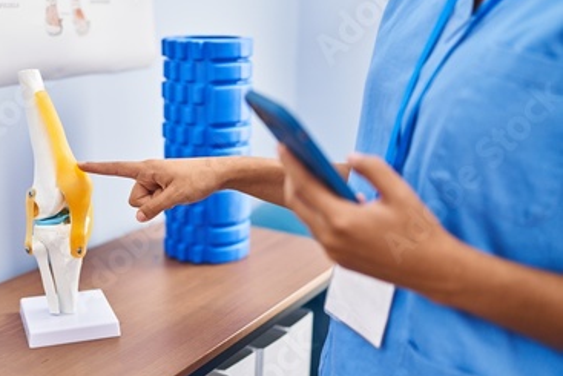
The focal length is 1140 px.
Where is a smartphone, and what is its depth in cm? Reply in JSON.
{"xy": [298, 143], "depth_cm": 101.4}
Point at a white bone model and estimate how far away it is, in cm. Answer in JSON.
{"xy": [55, 201], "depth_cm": 140.2}
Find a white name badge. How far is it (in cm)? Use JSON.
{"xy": [359, 303], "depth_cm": 120.1}
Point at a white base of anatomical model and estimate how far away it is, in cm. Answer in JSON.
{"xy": [68, 324], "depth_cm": 141.4}
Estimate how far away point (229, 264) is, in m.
1.695
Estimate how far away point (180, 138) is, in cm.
165.8
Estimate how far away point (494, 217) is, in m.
1.067
